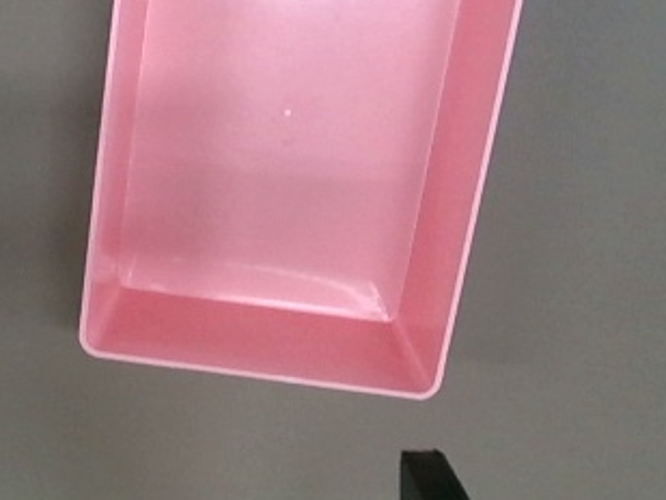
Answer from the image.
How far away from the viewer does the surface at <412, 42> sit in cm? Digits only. 59.9
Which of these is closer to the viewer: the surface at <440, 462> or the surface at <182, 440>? surface at <440, 462>
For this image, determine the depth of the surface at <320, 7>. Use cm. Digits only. 58.3
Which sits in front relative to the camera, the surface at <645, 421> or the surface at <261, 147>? surface at <261, 147>
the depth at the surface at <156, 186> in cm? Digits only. 61.3
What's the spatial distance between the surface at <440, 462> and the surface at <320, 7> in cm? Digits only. 48.3
